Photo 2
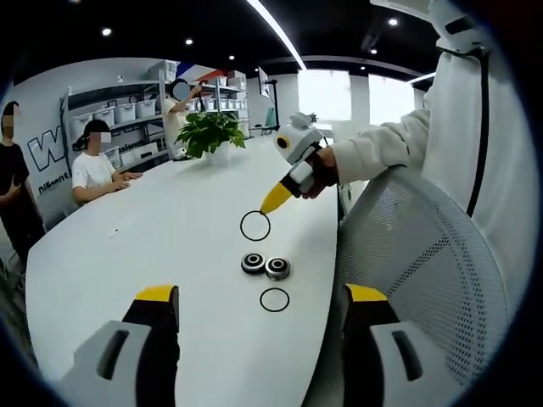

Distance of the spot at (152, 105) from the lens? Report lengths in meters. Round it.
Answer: 1.76
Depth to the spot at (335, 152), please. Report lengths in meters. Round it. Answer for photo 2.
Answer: 0.29
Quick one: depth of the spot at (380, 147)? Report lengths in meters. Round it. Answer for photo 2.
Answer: 0.27
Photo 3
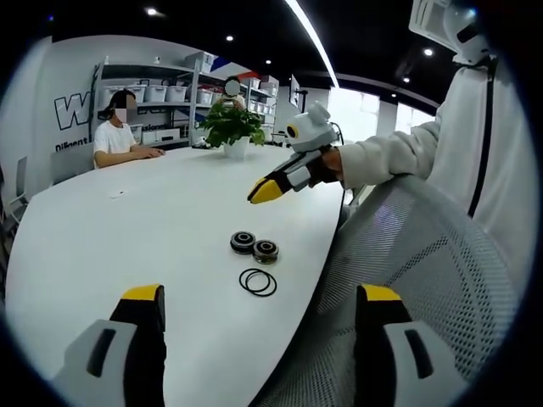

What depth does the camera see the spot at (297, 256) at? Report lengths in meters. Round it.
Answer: 0.29
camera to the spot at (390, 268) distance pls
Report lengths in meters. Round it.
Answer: 0.17
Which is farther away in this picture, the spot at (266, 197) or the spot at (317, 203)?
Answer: spot at (317, 203)
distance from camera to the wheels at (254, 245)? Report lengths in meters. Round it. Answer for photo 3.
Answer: 0.28
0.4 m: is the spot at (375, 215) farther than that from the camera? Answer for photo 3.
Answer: no
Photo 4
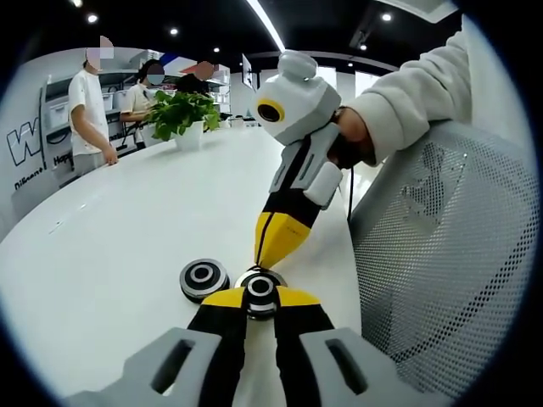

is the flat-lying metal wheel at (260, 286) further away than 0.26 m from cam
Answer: no
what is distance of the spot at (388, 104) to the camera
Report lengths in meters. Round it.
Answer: 0.15
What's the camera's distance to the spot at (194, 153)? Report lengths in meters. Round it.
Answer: 0.65
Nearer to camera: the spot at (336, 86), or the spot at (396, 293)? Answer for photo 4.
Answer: spot at (396, 293)
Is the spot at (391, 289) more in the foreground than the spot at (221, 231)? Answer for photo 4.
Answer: yes
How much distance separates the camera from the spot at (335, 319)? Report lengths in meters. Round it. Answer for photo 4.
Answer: 0.12
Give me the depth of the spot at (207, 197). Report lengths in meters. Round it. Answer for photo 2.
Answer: 0.57
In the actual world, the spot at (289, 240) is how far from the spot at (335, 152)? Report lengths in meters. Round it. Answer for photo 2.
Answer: 0.20
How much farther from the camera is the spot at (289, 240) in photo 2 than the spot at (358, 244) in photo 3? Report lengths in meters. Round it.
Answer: 0.08
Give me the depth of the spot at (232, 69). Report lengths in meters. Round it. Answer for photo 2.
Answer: 3.88
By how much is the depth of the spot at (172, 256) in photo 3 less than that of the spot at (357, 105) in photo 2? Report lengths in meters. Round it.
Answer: 3.94
